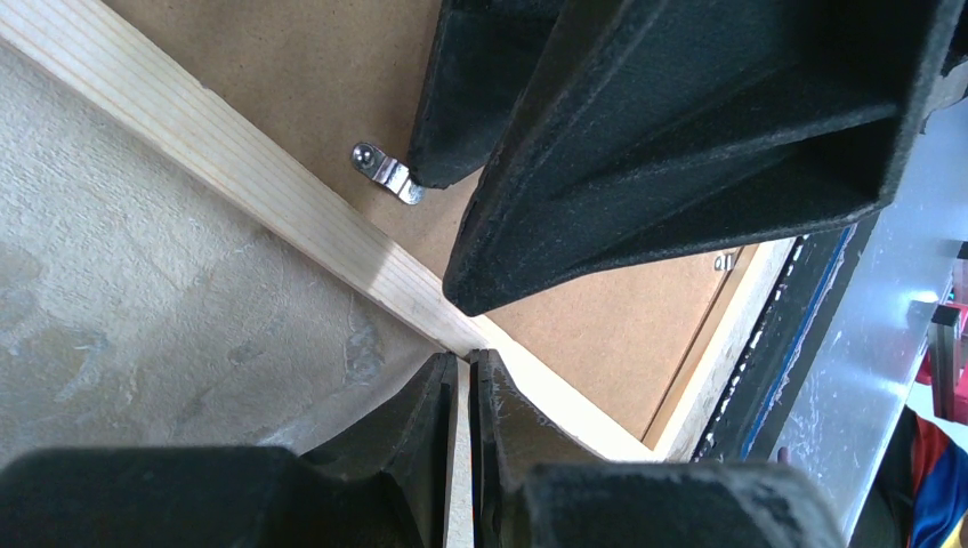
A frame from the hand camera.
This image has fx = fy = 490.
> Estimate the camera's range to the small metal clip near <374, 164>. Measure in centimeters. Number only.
12.4
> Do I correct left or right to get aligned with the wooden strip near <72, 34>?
left
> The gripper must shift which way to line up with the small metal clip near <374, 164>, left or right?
left
